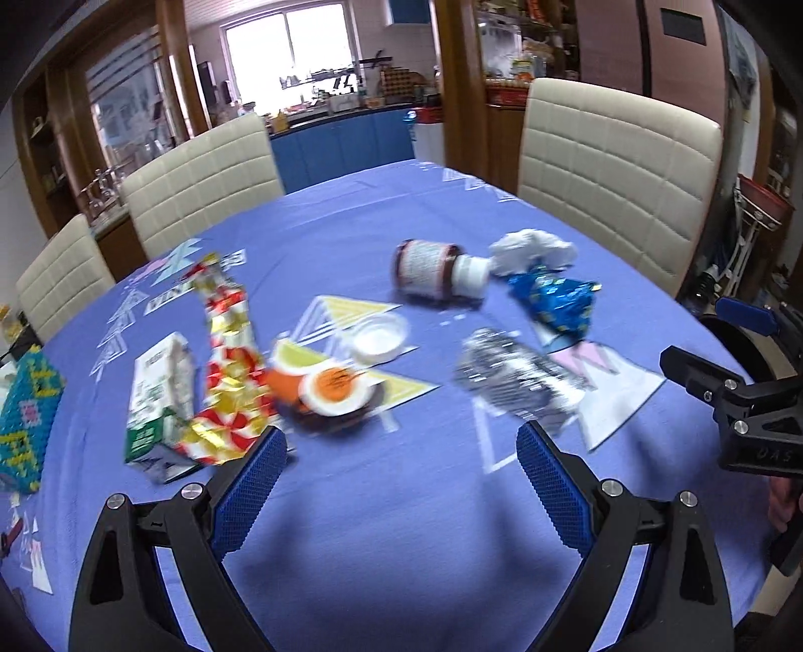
<question>Does the small jar at (436, 270) surpass 10 centimetres in width? Answer yes or no.</question>
<answer>No</answer>
<question>Now find how far the small jar at (436, 270) is from the blue wrapper at (553, 300). Roughly is fine.</question>
<answer>9 centimetres</answer>
<question>How far away does the blue wrapper at (553, 300) sit from the point where this was shot? Roughly is fine.</question>
<answer>20 centimetres</answer>
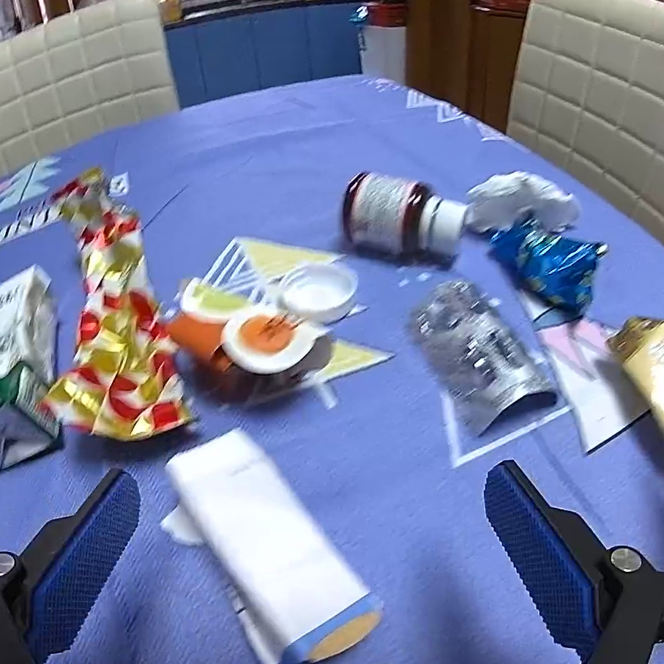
<question>Now find how far the blue wrapper at (553, 266) is from the small jar at (391, 214). Roughly is fine.</question>
<answer>9 centimetres</answer>
<question>How far away does the blue wrapper at (553, 266) sit from the point where this was shot? Roughly is fine.</question>
<answer>21 centimetres</answer>
